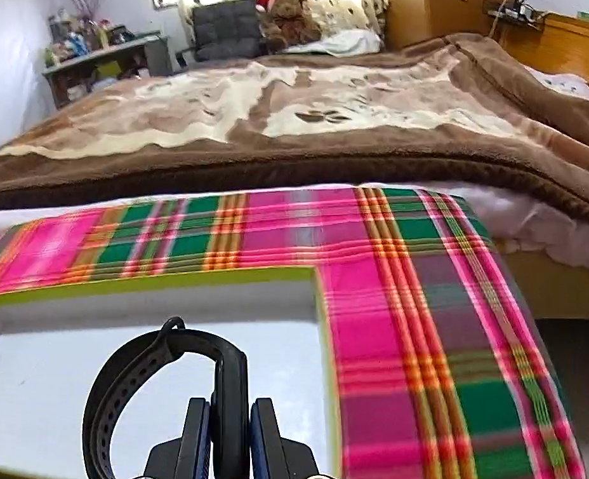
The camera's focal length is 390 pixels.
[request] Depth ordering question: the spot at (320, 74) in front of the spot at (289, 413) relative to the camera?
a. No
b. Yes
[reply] a
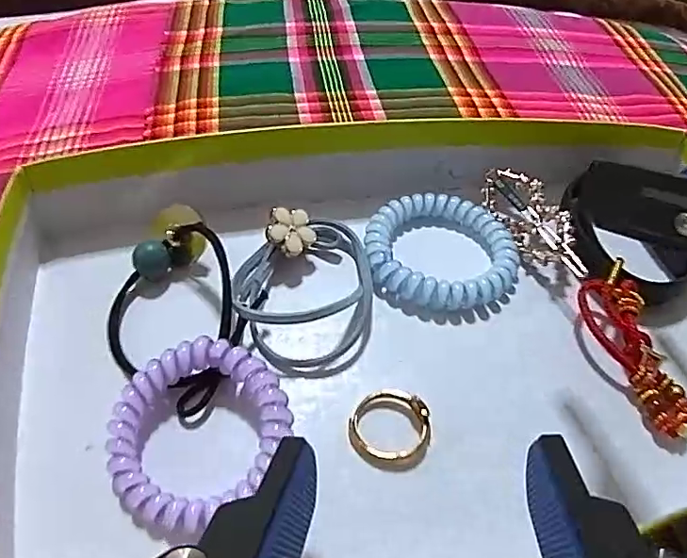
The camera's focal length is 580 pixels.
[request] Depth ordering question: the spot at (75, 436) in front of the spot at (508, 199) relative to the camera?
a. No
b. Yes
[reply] b
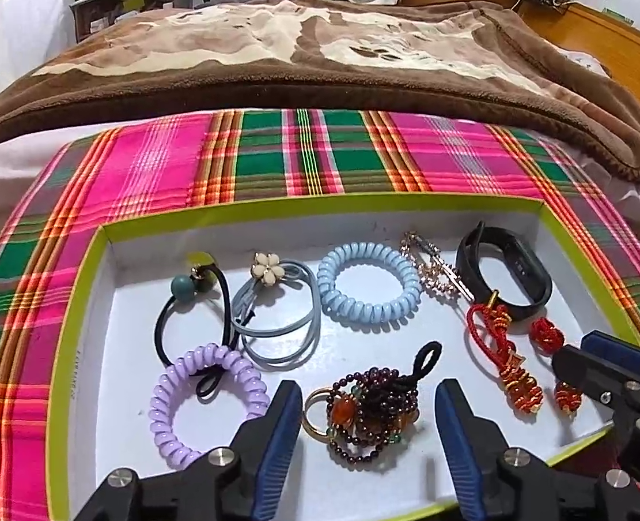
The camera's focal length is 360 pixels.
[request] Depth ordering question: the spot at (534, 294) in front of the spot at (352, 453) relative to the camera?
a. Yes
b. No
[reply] b
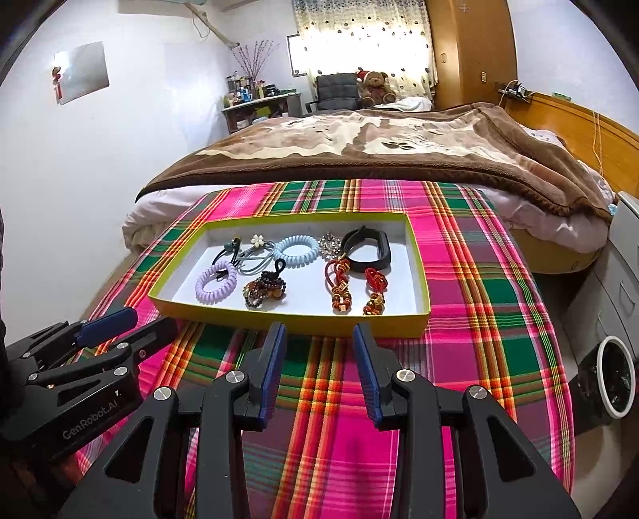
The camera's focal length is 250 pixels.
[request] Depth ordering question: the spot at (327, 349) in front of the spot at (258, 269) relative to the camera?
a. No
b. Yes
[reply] b
